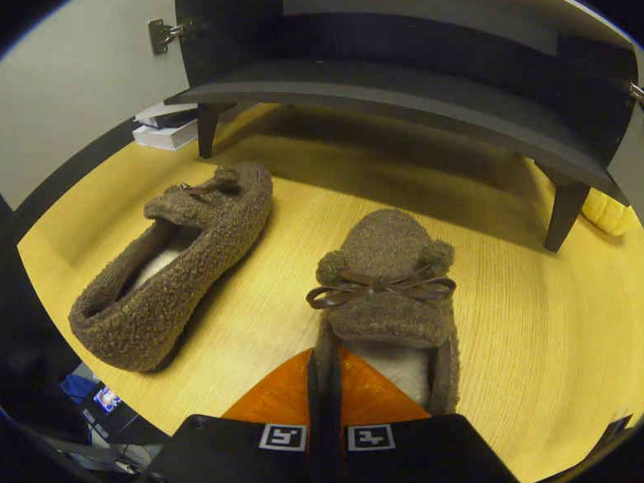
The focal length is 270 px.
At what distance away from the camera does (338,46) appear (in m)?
0.340

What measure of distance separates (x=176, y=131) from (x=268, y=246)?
0.973 feet

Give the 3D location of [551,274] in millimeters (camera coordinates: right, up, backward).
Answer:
(244, -39, -203)

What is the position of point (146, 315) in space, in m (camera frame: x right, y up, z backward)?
(-0.101, -0.048, -0.124)

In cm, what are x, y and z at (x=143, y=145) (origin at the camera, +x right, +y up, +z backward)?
(-32.7, 20.0, -37.9)

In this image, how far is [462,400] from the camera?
138 mm

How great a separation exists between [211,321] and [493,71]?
1.720 ft

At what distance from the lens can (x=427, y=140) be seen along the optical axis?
363 millimetres

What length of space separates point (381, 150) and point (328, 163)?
0.083m

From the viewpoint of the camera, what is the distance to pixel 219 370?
0.154m

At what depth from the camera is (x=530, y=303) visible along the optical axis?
0.607 ft

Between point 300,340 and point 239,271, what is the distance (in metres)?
0.082

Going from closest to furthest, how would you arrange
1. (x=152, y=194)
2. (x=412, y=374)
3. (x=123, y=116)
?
(x=412, y=374) < (x=123, y=116) < (x=152, y=194)

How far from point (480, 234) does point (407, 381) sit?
187 mm

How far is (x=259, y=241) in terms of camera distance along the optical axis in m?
0.230

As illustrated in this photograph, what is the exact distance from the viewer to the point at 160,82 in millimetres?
199

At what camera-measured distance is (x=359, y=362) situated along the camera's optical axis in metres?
0.121

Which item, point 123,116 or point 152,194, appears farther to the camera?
point 152,194

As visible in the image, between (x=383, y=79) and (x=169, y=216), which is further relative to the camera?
(x=383, y=79)

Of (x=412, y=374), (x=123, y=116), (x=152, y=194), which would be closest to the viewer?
(x=412, y=374)

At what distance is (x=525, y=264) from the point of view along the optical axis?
0.213m

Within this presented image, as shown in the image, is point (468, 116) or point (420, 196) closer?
point (468, 116)

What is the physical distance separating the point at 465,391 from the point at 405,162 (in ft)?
0.963
